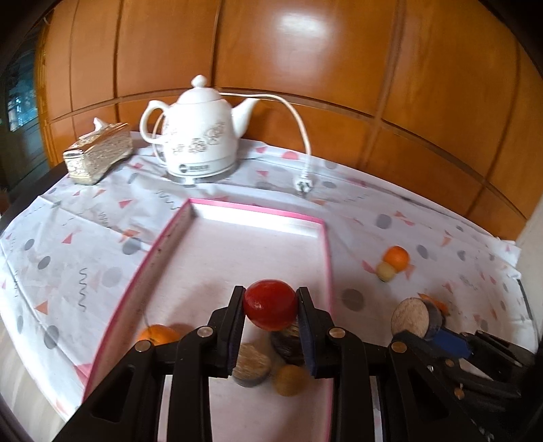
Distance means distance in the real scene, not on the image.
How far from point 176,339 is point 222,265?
0.343 ft

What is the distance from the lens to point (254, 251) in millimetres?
251

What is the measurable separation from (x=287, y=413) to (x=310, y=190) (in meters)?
0.35

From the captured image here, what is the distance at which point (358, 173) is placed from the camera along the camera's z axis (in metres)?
0.42

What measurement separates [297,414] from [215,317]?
0.12 meters

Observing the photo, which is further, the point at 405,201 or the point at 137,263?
the point at 405,201

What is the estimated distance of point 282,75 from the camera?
1.136 ft

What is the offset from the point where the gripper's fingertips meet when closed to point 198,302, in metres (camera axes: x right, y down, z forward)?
(-0.070, 0.030, 0.062)

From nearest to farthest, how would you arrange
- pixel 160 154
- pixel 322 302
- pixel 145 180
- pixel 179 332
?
pixel 179 332 < pixel 322 302 < pixel 145 180 < pixel 160 154

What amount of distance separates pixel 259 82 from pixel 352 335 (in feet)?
1.59

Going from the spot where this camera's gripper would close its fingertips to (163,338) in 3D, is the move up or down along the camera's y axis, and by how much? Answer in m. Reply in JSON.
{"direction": "down", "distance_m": 0.042}

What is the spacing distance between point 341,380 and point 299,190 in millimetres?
344

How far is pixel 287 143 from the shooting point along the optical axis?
0.45 m

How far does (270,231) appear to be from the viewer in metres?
0.28

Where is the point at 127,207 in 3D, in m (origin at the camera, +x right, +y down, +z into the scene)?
(-0.240, -0.050, 0.291)

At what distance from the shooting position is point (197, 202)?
274mm

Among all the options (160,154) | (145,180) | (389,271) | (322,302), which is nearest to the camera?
(322,302)

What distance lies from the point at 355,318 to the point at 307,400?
0.337ft

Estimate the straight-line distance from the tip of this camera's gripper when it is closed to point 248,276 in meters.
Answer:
0.10

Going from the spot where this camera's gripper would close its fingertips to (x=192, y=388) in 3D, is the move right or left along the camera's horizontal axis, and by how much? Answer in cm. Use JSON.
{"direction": "left", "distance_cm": 2.4}

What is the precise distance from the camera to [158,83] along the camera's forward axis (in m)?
0.39

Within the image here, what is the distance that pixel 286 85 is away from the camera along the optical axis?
361 mm

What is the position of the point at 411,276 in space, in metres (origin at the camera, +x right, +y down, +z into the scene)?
(0.216, 0.060, 0.261)

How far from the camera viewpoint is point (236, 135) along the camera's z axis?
1.157 ft

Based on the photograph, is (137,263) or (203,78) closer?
(137,263)

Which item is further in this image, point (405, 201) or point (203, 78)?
point (405, 201)

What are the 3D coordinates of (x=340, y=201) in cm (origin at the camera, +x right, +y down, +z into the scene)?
(13.3, -6.7, 37.0)
